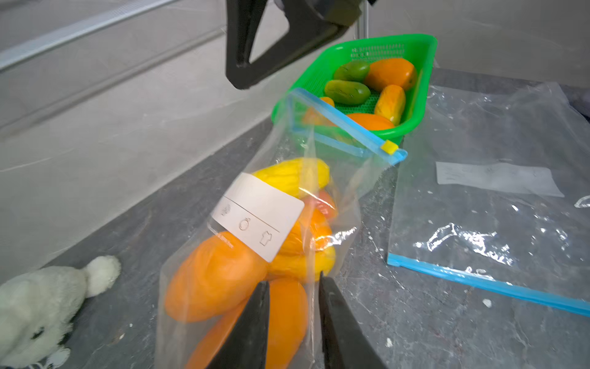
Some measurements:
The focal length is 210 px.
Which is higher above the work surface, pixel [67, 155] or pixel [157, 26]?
pixel [157, 26]
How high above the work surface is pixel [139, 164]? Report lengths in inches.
approximately 2.1 in
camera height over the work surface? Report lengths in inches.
approximately 11.3 in
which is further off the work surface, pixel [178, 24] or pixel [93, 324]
pixel [178, 24]
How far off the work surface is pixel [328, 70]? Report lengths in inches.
approximately 2.2 in
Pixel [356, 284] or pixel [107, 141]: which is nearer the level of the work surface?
pixel [356, 284]
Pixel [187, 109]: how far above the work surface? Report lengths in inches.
approximately 4.1 in
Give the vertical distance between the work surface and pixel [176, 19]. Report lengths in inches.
approximately 10.1 in
